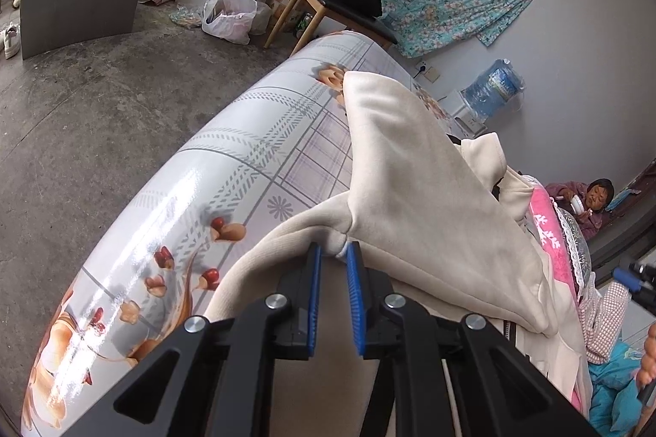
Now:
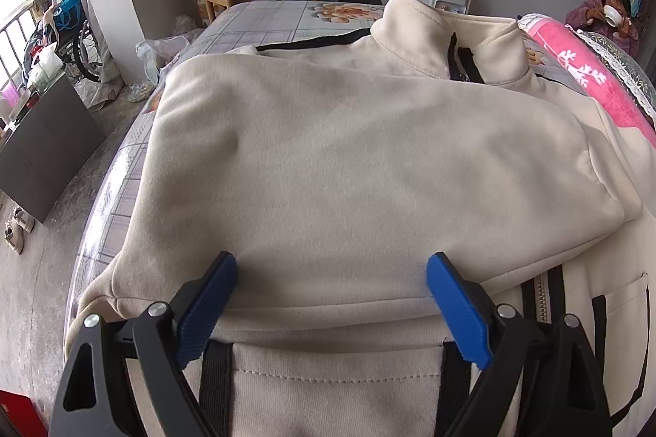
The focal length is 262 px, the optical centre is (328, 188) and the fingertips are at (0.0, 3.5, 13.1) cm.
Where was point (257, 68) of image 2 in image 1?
[428, 123]
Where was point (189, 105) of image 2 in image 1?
[390, 117]
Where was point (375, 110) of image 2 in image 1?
[466, 196]
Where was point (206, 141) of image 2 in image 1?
[401, 154]
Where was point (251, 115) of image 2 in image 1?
[419, 154]
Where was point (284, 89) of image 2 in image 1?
[436, 150]
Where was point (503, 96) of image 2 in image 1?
[515, 229]
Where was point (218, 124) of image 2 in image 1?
[404, 146]
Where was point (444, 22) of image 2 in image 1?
[503, 168]
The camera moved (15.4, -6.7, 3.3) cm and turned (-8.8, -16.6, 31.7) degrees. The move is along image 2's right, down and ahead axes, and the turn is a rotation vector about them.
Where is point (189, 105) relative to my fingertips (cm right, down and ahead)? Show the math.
Match in image 1: (390, 117)
Lens distortion: too large to triangulate
Depth by eye ≈ 15.3 cm
Right of the camera ≈ -9.4 cm
Down from the camera ≈ -5.7 cm
Offset = (right, down, depth) - fingertips = (-9.4, -5.7, 15.3) - (0.0, 3.5, 13.1) = (-9.4, -9.2, 2.2) cm
Between the fingers? no
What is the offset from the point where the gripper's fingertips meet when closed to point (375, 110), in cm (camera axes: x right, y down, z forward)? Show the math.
Match in image 1: (466, 196)
Lens distortion: too large to triangulate
Depth by eye ≈ 15.5 cm
Right of the camera ≈ 2.9 cm
Down from the camera ≈ -4.9 cm
Offset = (right, down, depth) - fingertips = (2.9, -4.9, 15.5) - (0.0, 3.5, 13.1) = (2.9, -8.4, 2.4) cm
Between the fingers? no
